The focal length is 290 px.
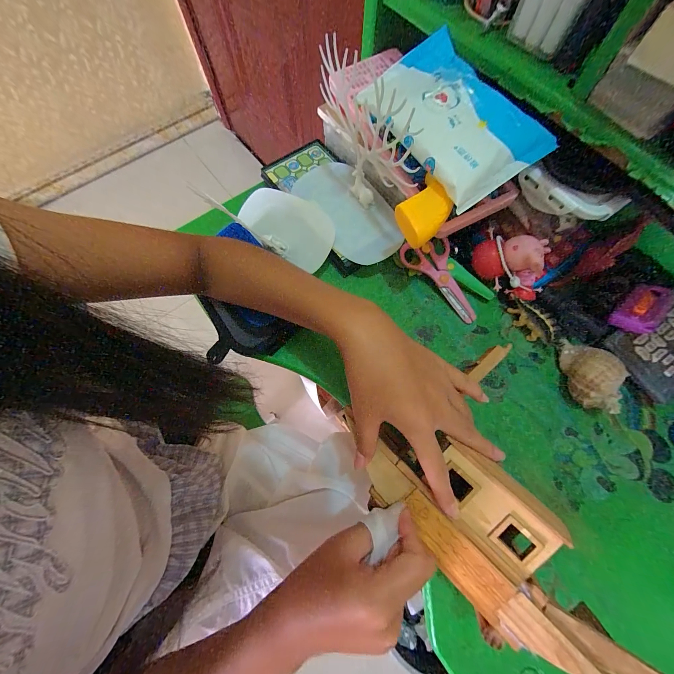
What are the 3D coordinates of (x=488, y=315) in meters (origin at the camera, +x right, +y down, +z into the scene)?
(0.186, -0.026, 0.352)

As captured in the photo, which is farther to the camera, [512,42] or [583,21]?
[512,42]

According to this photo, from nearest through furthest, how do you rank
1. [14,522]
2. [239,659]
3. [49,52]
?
[14,522] → [239,659] → [49,52]

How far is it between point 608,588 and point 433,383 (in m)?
0.28

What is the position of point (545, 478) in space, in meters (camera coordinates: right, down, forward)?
(0.213, 0.144, 0.292)

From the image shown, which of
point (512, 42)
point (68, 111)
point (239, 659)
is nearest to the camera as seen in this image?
point (239, 659)

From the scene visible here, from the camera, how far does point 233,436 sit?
0.43 metres

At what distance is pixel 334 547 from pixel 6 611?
18.5 cm

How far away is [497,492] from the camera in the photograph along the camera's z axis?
0.714 feet

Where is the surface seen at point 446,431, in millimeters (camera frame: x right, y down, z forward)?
(85, 73, 223)

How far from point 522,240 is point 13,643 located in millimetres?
490

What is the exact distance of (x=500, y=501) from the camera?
216 mm

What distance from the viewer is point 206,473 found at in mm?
371

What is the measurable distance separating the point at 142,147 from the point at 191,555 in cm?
164.8

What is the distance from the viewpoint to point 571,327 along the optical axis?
0.33 m

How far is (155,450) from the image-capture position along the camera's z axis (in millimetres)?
374

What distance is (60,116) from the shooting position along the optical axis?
1.11 meters

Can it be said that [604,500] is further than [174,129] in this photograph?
No

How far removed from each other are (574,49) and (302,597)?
1.585 feet

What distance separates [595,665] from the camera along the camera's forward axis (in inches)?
7.43

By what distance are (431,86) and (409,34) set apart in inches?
5.31

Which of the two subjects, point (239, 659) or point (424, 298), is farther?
point (424, 298)

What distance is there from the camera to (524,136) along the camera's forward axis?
26.4cm
